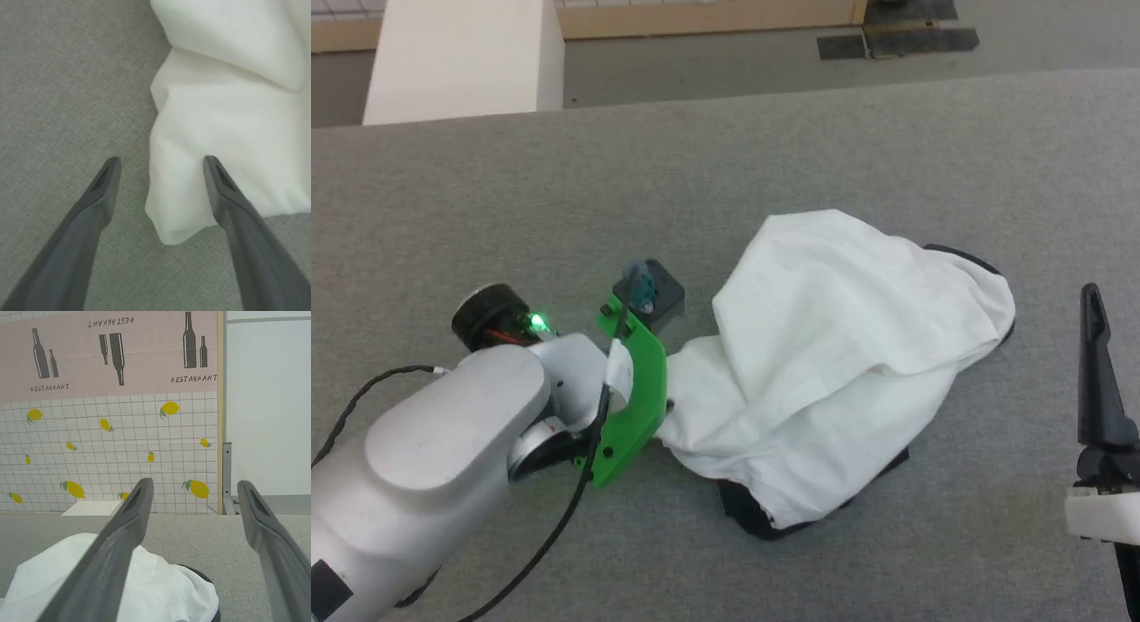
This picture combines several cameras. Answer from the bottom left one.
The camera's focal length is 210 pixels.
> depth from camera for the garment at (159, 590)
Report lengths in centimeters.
23.0 cm.
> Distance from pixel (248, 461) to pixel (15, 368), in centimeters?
113.8 cm.
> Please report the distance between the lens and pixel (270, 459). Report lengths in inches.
40.4 in.
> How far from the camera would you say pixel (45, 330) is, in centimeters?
88.2 cm.
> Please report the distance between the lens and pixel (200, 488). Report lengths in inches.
37.5 in.
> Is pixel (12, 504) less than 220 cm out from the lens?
Yes.
